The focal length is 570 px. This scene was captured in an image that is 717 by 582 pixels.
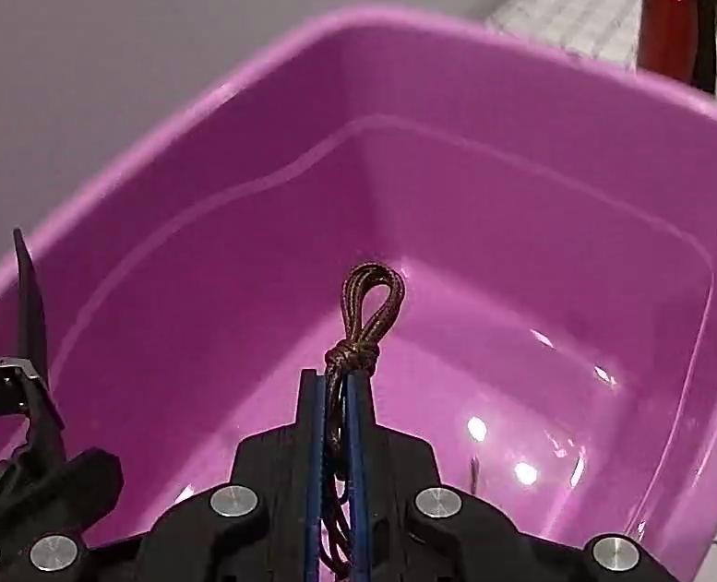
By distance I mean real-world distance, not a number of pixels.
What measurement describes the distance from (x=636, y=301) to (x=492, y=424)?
11.0 centimetres

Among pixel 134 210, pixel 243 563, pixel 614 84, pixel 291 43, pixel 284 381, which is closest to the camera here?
pixel 243 563

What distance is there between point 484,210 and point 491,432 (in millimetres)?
130

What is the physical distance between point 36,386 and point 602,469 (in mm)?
282

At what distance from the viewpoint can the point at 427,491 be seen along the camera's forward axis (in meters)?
0.08

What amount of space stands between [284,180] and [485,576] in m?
0.26

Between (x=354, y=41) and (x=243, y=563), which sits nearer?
(x=243, y=563)

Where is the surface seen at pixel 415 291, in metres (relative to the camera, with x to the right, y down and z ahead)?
(0.039, 0.001, 0.390)

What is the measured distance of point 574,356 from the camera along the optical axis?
13.31 inches

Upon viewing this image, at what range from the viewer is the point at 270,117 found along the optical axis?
276mm

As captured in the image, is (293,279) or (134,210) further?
(293,279)

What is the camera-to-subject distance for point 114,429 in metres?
0.28

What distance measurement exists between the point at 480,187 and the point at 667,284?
11.7 centimetres

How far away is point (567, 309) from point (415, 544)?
0.28 m

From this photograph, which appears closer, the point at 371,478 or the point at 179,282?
the point at 371,478

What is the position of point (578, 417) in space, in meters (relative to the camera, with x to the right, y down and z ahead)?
(0.132, 0.076, 0.317)

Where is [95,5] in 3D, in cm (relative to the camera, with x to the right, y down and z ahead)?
(-15.6, -16.9, 28.1)

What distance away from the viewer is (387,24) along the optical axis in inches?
10.76

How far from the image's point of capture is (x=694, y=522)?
110mm

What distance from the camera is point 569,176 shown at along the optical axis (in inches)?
10.44

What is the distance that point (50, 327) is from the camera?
225mm

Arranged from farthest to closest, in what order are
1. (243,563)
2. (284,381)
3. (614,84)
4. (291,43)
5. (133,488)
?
(284,381)
(133,488)
(291,43)
(614,84)
(243,563)

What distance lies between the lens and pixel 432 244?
37.3cm
